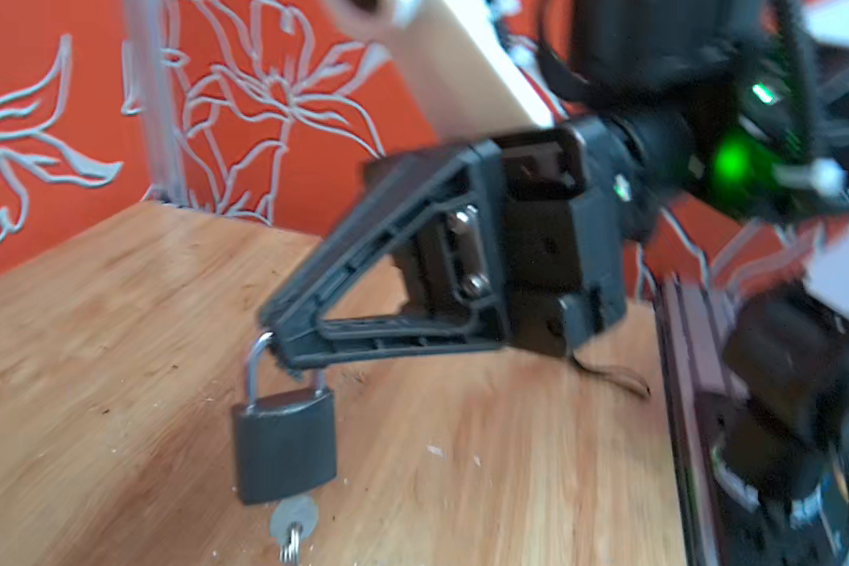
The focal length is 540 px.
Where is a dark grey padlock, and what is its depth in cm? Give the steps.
Pixel: (285, 442)
Edge pixels: (232, 420), (334, 412)
Size in pixels = sqrt((334 - 232)**2 + (420 - 412)**2) = 102 px
Physical size ~ 3.1 cm
Distance from the camera = focal length * physical size / size in pixels = 540 * 3.1 / 102 = 16.4 cm
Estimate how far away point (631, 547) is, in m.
0.363
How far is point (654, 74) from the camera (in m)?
0.202
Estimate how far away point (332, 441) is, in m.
0.173
